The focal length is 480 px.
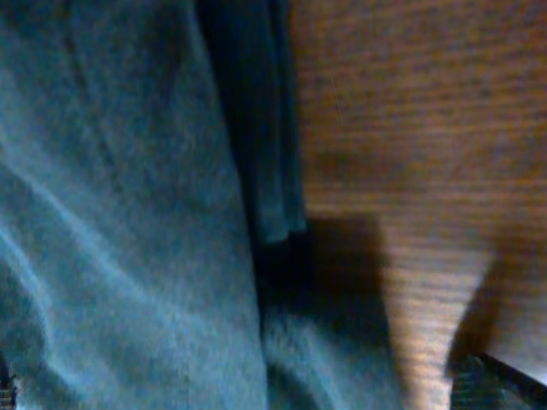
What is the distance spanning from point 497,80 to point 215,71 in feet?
0.159

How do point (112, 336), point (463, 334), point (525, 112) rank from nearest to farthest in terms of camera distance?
point (525, 112) < point (463, 334) < point (112, 336)

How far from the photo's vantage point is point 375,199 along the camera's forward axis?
3.72 inches

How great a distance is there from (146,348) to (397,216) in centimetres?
7.0

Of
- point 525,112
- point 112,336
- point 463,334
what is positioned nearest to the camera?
point 525,112

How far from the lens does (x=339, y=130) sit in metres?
0.092

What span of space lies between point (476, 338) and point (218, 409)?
6.1 centimetres

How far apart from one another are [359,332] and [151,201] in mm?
52

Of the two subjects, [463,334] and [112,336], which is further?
[112,336]

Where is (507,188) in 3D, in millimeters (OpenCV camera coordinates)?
(39, -3, 84)

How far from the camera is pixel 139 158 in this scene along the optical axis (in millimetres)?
98

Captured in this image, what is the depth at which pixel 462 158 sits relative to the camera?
0.278 ft

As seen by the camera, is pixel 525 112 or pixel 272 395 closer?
pixel 525 112

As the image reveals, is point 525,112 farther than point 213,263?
No

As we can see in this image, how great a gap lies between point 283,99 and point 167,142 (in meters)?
0.025

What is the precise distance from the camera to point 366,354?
10.3cm

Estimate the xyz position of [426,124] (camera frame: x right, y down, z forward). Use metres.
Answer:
(0.026, -0.014, 0.085)

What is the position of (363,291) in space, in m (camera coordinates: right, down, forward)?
(0.019, 0.018, 0.105)

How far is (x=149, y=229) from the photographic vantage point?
10.3 cm

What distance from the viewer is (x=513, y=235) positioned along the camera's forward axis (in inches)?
3.42

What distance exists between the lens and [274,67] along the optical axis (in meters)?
0.089

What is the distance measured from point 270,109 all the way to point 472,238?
4.4cm

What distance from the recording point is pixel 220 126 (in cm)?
9.4
